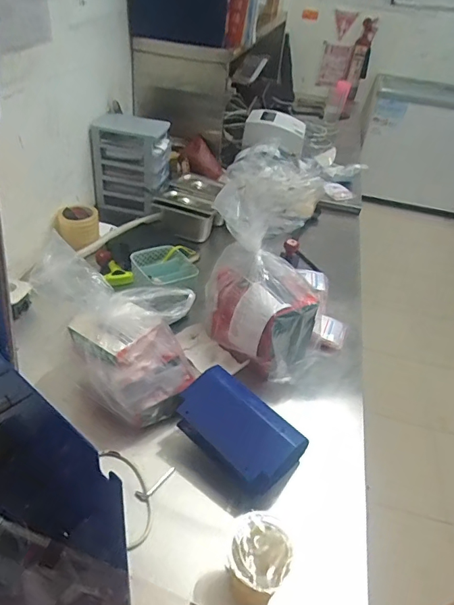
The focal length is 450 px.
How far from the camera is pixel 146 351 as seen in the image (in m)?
0.712

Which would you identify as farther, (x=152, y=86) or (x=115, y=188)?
(x=152, y=86)

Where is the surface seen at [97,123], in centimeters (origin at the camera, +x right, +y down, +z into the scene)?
(-34.1, -47.1, 118.1)

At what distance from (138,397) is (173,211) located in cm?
60.1

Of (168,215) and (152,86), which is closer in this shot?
(168,215)

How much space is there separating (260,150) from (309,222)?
0.304 metres

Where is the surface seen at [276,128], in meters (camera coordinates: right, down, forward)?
(0.165, -0.578, 1.489)

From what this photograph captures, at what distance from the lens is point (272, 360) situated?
2.724 ft

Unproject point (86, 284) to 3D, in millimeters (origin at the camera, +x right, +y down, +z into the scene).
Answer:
(-215, -27, 686)

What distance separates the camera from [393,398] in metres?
1.851

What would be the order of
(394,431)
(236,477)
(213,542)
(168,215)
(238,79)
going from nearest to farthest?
(236,477), (213,542), (168,215), (394,431), (238,79)

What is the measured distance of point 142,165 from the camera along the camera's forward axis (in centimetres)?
119.7

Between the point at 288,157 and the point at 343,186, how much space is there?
21.3 centimetres

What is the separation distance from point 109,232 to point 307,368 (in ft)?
2.121

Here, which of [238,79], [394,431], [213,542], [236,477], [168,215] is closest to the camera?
[236,477]

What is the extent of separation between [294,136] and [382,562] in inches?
54.03

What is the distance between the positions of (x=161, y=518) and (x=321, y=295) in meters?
0.614

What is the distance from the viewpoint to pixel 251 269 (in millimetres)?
854

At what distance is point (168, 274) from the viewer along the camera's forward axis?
0.913m

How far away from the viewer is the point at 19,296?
931 mm

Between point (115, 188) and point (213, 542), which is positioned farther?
point (115, 188)

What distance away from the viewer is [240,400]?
72.1 cm

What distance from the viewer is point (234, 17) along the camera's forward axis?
1.255 meters
